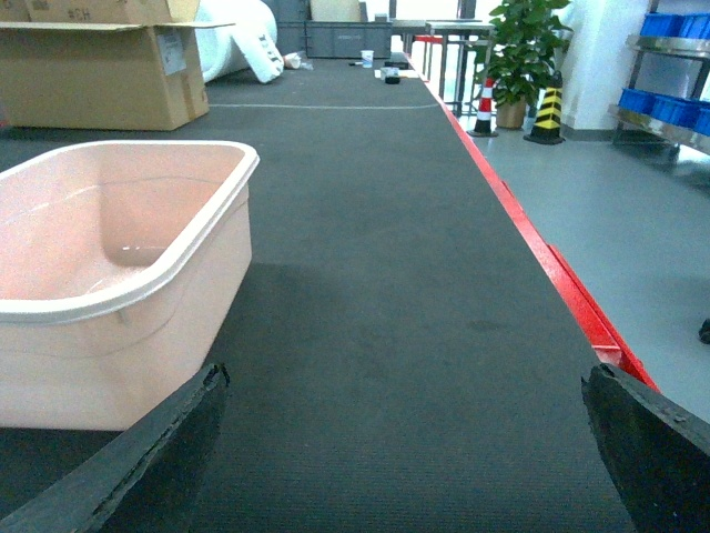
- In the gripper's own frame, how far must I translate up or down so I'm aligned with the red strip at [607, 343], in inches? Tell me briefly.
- Shift 8.3 inches down.
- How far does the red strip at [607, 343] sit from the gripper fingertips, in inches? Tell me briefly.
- Around 16.5 inches to the red strip at [607, 343].
